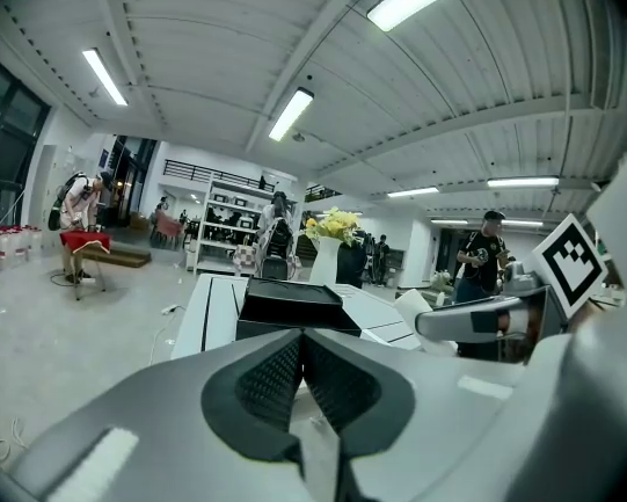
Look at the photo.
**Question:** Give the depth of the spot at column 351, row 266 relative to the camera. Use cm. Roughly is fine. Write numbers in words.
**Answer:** Two hundred forty-five centimetres.

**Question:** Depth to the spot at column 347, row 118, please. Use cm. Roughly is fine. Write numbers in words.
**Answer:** Two hundred twenty-two centimetres.

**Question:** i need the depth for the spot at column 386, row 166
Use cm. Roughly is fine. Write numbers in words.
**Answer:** Three hundred thirty-seven centimetres.

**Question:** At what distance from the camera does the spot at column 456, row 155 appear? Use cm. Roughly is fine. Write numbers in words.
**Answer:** Two hundred thirty-three centimetres.

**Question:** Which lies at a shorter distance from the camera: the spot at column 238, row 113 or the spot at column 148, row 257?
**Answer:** The spot at column 238, row 113.

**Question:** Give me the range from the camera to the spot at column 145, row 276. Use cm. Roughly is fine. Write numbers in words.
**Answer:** Two hundred six centimetres.

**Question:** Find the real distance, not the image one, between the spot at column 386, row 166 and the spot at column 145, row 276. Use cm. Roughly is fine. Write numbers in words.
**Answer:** Four hundred ninety-four centimetres.

